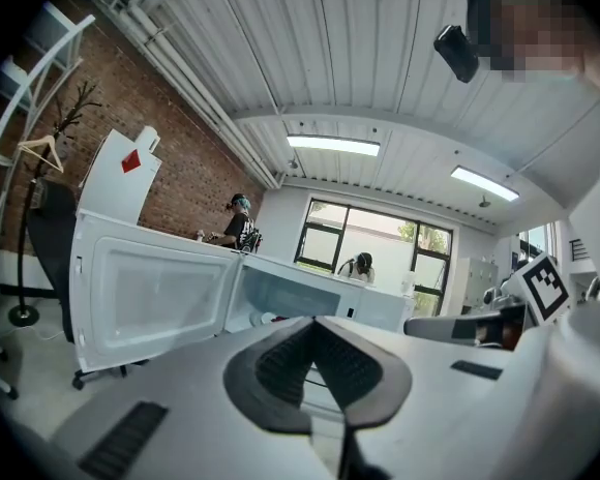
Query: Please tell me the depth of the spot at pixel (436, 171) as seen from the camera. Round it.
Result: That's 165 cm.
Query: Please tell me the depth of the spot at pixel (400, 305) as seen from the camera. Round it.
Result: That's 25 cm.
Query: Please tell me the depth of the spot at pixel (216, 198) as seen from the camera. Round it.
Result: That's 217 cm.
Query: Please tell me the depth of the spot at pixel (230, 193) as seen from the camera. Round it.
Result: That's 239 cm.
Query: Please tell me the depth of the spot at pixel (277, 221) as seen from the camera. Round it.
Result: That's 313 cm.
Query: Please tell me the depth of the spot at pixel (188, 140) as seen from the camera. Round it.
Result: That's 150 cm.
